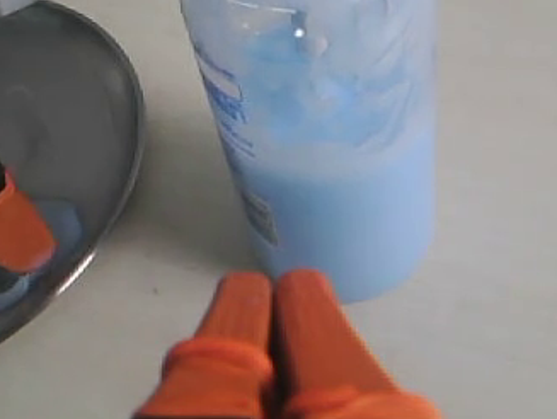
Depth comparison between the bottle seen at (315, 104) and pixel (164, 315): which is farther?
pixel (164, 315)
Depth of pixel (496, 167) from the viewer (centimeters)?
42 cm
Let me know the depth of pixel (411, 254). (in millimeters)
381 mm
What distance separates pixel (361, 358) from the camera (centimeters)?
10 cm
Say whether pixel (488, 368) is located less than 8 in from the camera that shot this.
nope
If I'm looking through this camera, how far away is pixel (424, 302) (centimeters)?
39 cm
